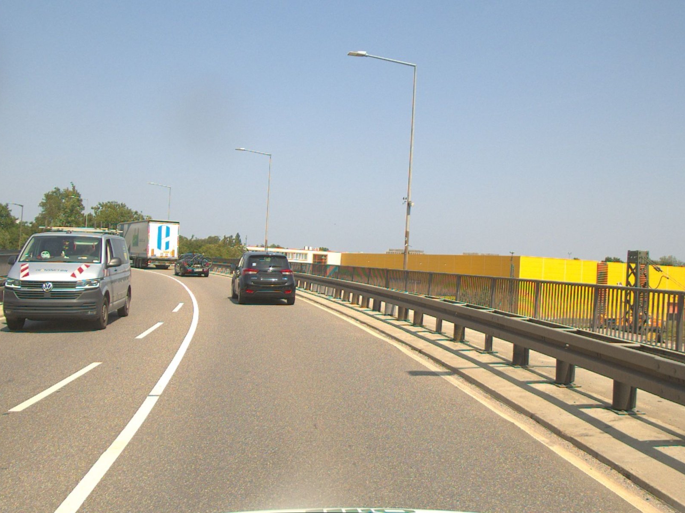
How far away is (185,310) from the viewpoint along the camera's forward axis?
1881 centimetres

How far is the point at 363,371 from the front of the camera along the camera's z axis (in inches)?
356

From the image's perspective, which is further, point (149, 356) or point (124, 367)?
point (149, 356)

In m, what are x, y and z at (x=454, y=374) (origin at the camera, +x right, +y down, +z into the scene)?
(1.43, 1.44, 8.91)

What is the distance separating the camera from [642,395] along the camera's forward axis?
7.14m

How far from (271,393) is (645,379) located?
363 centimetres

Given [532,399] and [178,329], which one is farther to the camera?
[178,329]

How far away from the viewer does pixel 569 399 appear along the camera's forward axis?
690cm

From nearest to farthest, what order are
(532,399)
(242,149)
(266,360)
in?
(532,399) < (266,360) < (242,149)

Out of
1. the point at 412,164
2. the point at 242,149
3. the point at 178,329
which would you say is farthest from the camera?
the point at 242,149

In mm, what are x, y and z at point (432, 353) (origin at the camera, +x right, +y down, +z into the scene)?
(1370, 1407, 10564)

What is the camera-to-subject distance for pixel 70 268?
13.9 metres

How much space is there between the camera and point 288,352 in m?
10.6

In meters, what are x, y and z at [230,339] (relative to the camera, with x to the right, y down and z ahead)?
(-2.01, 1.42, 12.37)

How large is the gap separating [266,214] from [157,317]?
34.5 m

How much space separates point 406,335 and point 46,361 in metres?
6.07

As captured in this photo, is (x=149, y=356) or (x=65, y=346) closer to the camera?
(x=149, y=356)

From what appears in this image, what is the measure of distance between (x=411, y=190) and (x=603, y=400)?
19837mm

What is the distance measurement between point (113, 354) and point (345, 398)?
4492 millimetres

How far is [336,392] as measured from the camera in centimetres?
759

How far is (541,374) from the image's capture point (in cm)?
830

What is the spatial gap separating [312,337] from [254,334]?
129 cm

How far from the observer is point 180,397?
707cm
